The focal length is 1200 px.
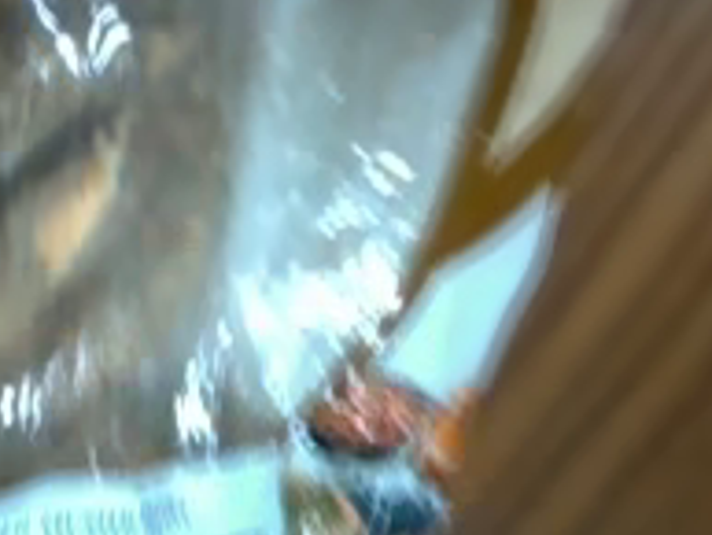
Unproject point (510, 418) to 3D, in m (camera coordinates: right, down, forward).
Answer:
(0.023, 0.024, 0.192)

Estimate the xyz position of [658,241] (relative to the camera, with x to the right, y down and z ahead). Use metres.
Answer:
(0.045, -0.004, 0.189)

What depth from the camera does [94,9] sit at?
5.25 inches

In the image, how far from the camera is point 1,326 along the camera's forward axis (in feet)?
0.47

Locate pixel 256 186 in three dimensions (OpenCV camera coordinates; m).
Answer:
(-0.013, -0.010, 0.152)

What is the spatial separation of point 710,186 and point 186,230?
0.08 meters

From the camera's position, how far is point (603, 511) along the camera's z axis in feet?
0.69

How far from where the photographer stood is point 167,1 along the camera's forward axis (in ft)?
0.45

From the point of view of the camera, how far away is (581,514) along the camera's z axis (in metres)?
0.21

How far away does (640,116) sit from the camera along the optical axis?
177 mm

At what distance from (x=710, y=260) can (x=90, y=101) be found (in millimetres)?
105

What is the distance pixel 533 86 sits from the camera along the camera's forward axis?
0.17 meters

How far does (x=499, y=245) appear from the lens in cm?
16.7

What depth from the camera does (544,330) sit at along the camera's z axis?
18.7 centimetres
